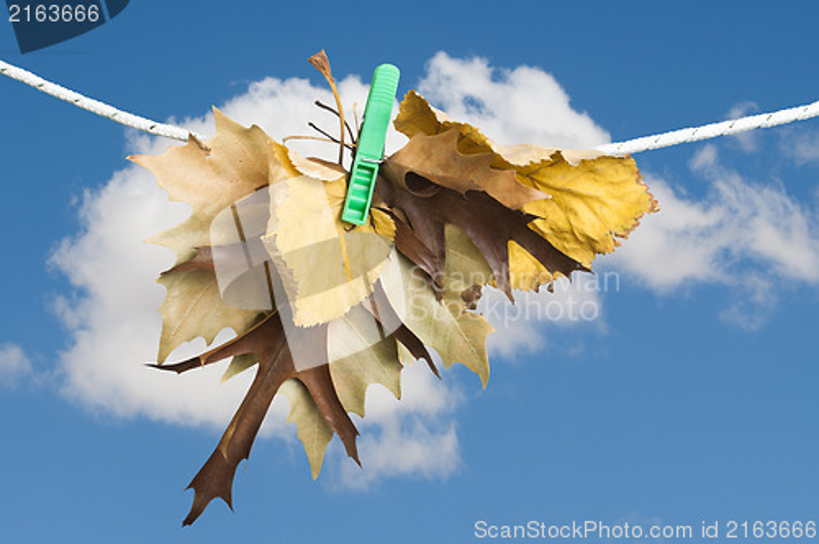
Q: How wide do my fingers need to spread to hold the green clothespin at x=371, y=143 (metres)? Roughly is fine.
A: 0.01 m
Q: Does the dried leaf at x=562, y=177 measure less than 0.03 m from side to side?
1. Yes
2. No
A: 2. No
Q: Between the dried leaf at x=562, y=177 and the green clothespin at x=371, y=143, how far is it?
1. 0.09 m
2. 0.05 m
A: 1. 0.09 m
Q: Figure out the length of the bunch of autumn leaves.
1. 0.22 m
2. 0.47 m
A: 1. 0.22 m
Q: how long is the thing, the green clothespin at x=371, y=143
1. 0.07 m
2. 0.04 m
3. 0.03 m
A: 1. 0.07 m
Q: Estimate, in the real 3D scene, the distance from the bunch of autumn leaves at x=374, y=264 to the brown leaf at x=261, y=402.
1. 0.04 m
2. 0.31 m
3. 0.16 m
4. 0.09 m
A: 4. 0.09 m
